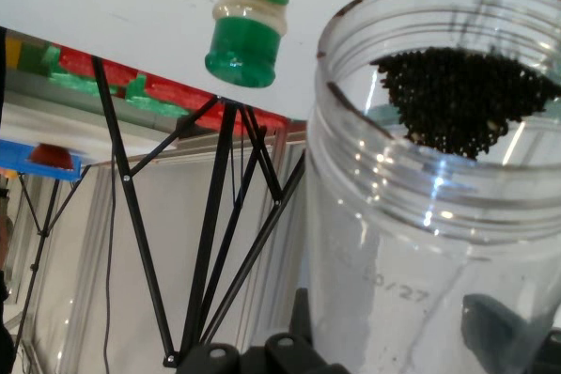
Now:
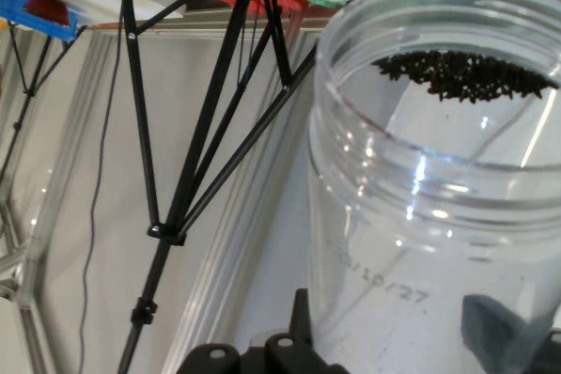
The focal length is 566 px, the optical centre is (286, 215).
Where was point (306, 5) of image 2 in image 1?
[288, 121]
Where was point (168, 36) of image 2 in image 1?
[167, 163]
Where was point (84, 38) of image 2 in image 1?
[90, 175]
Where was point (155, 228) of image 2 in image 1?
[170, 358]
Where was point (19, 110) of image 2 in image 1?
[35, 251]
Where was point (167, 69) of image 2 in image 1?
[170, 193]
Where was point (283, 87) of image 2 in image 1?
[275, 203]
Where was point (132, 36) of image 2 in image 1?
[126, 178]
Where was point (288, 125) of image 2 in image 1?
[289, 232]
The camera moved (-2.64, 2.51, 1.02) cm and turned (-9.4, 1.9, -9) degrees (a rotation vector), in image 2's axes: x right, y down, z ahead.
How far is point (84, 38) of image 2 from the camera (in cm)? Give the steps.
In image 1: (90, 175)
Lens distortion: small
Without the rotation = (90, 175) rotated by (9.4, -1.9, 9) degrees = (79, 46)
Shift in y = 46 - 38 = 8 px, too small to triangulate
Estimated depth ≈ 273.3 cm
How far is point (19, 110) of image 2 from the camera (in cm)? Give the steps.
In image 1: (35, 251)
Lens distortion: small
Without the rotation = (35, 251) rotated by (9.4, -1.9, 9) degrees = (15, 116)
Shift in y = 116 - 110 = 6 px, too small to triangulate
Estimated depth ≈ 334.2 cm
